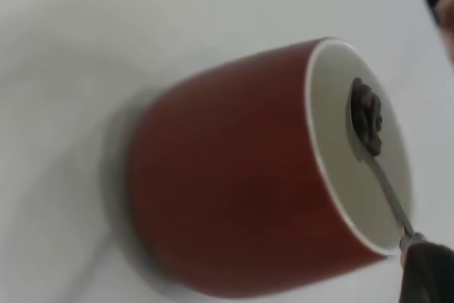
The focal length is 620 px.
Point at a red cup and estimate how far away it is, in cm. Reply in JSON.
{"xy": [235, 171], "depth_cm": 20.8}
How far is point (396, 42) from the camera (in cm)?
58.2
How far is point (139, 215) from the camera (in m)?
0.24
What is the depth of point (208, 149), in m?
0.21
